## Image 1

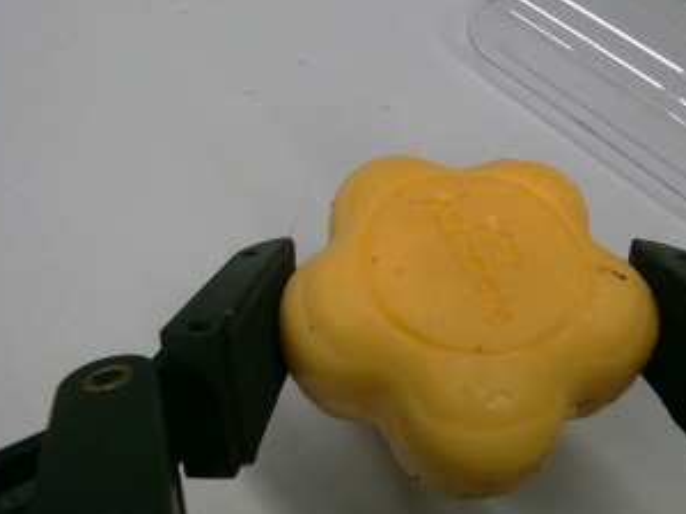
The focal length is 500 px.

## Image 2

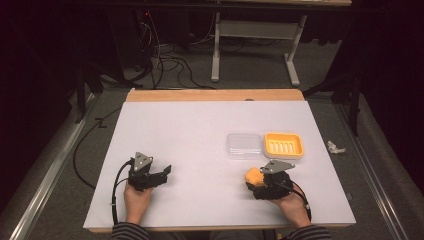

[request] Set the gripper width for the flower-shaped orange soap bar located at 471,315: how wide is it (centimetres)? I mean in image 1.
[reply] 5.4 cm
